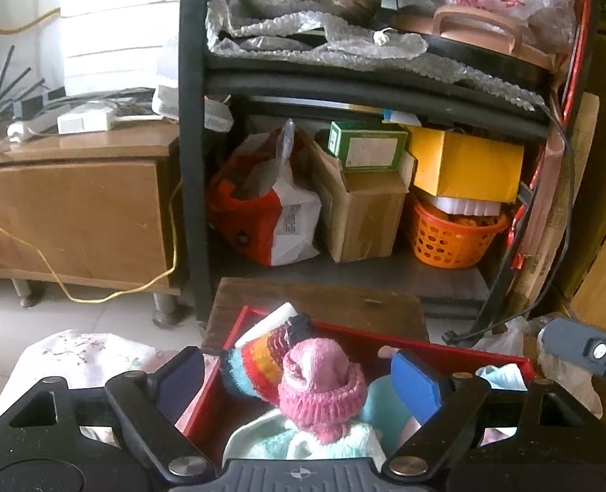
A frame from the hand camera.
How far away from the viewer does the wooden stool seen at column 326, row 299 sit? Reply in plain English.
=> The distance from the camera to the wooden stool seen at column 326, row 299 is 47.1 cm.
Which is the more faraway one, the orange basket seen at column 453, row 237 or the pink knit hat seen at column 321, row 389? Reply in plain English.
=> For the orange basket seen at column 453, row 237 versus the pink knit hat seen at column 321, row 389, the deeper object is the orange basket.
How far does the floral cloth seen at column 81, row 357 lie from the point of view of this shot? Reply in plain English.
=> The floral cloth seen at column 81, row 357 sits 32.7 cm from the camera.
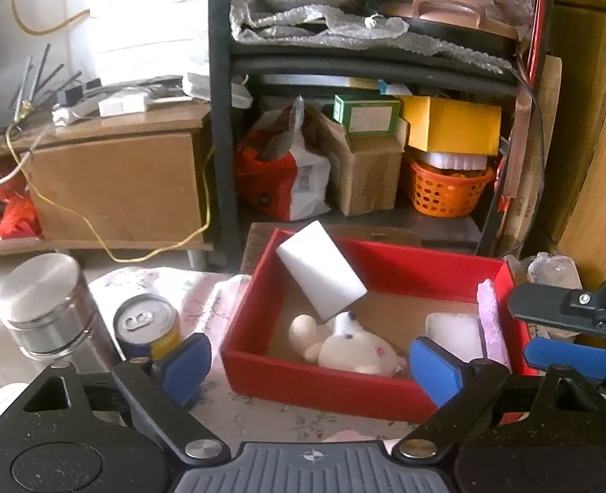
How far away from the viewer does point column 543, row 155 sit? Reply in plain English.
=> The distance from the camera to point column 543, row 155 is 54.1 cm.
Which is the more faraway one, point column 299, row 153 or the teddy seen at column 353, row 348? Reply in plain English.
=> For point column 299, row 153 versus the teddy seen at column 353, row 348, the deeper object is point column 299, row 153.
How far does the red box seen at column 314, row 382 lie from the point of view of this shot? Reply in plain English.
=> The red box seen at column 314, row 382 sits 27.8 cm from the camera.
